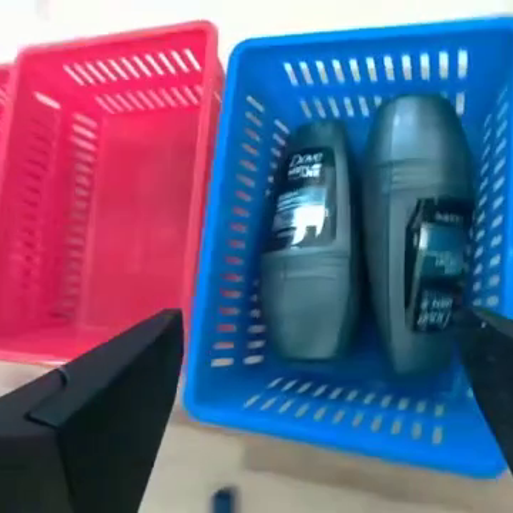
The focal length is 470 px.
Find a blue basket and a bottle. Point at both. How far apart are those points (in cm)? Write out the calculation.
Blue basket: at (308, 77), depth ≈ 19.5 cm
Bottle: at (308, 278), depth ≈ 18.1 cm
Difference in the image plane ≈ 8.4 cm
Depth difference = 19.5 - 18.1 = 1.4 cm
Straight-line distance = √(difference in the image plane² + depth difference²) = √(8.4² + 1.4²) = 8.5 cm
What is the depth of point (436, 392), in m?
0.196
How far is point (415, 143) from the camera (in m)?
0.176
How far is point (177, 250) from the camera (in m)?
0.251
